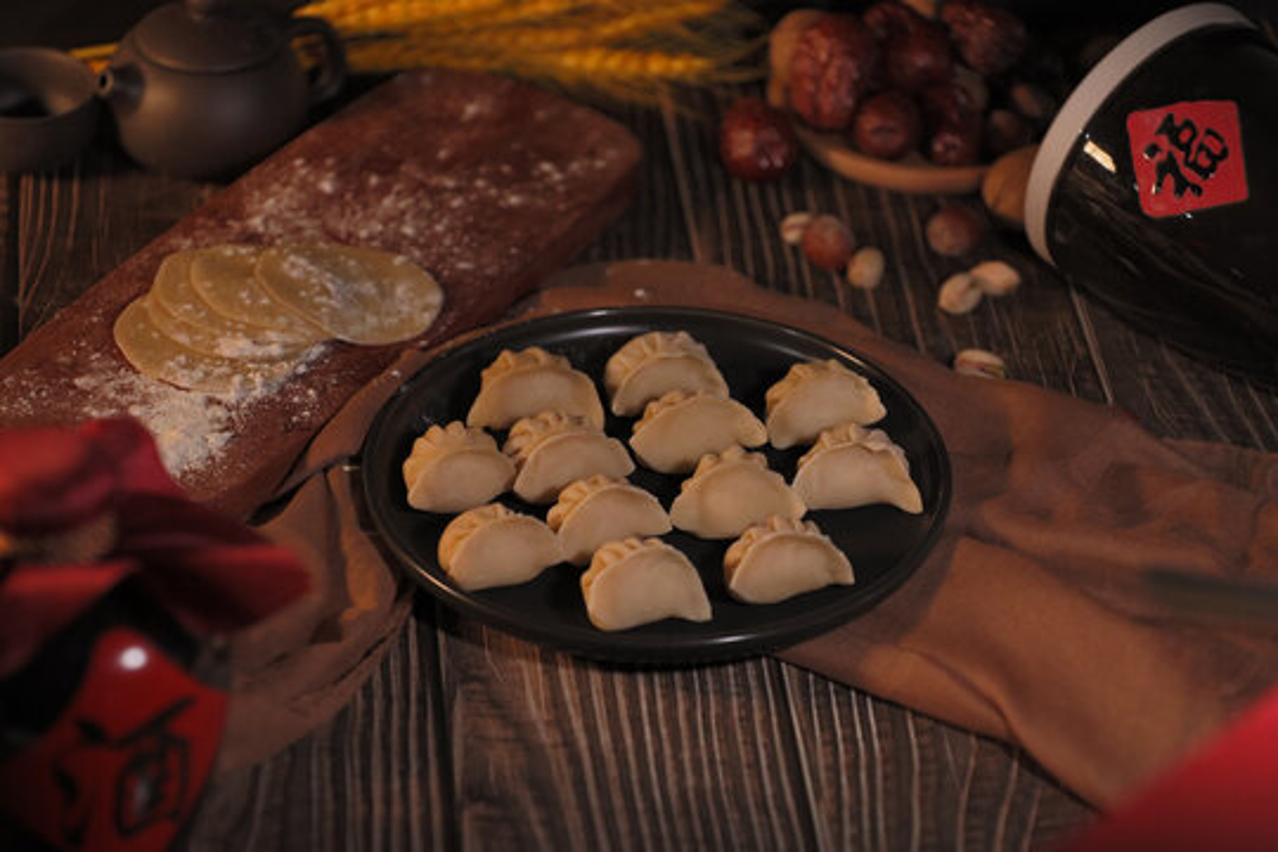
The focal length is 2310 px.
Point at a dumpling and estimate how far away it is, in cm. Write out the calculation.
Position in the image: (533, 389)
Endpoints: (476, 396), (595, 389)
Apparent size = sqrt((595 - 476)**2 + (396 - 389)**2) = 119 px
Physical size ~ 6.0 cm
Depth = focal length * physical size / apparent size = 2310 * 6.0 / 119 = 116.5 cm
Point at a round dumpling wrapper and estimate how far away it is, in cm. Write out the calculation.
Position in the image: (353, 289)
Endpoints: (259, 268), (439, 311)
Apparent size = sqrt((439 - 259)**2 + (311 - 268)**2) = 185 px
Physical size ~ 10.2 cm
Depth = focal length * physical size / apparent size = 2310 * 10.2 / 185 = 127.4 cm
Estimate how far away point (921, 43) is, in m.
1.449
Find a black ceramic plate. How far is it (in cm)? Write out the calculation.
Position in the image: (557, 588)
Endpoints: (363, 465), (945, 512)
Apparent size = sqrt((945 - 363)**2 + (512 - 465)**2) = 584 px
Physical size ~ 28.7 cm
Depth = focal length * physical size / apparent size = 2310 * 28.7 / 584 = 113.5 cm
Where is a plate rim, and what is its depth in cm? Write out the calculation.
Position in the image: (637, 637)
Endpoints: (363, 486), (940, 533)
Apparent size = sqrt((940 - 363)**2 + (533 - 486)**2) = 579 px
Physical size ~ 26.4 cm
Depth = focal length * physical size / apparent size = 2310 * 26.4 / 579 = 105.3 cm
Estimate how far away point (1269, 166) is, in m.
1.232
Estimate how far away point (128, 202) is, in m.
1.422
